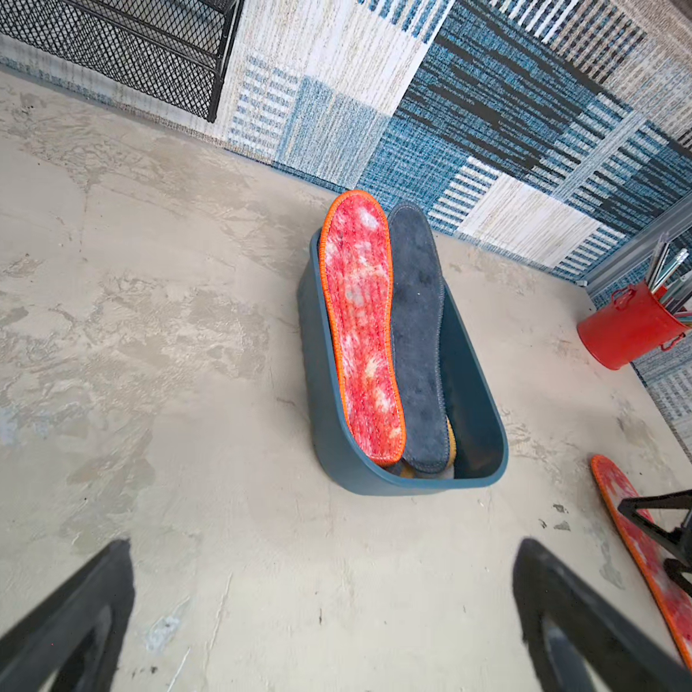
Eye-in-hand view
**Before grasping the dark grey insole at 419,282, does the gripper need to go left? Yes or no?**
No

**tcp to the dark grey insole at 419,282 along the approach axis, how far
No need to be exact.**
Roughly 0.32 m

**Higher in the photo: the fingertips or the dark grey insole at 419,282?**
The dark grey insole at 419,282

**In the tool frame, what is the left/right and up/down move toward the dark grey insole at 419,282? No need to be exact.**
Right by 0.10 m, down by 0.05 m

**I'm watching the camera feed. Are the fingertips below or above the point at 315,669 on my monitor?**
Above

